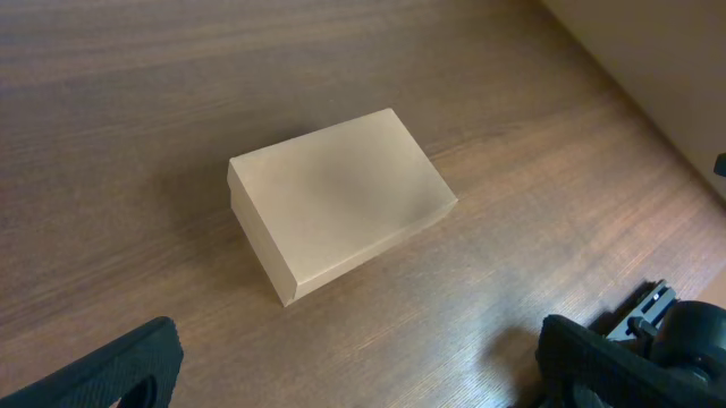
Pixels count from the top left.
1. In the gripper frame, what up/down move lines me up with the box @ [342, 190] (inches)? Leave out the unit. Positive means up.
-2.9
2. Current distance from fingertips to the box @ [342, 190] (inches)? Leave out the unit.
10.7
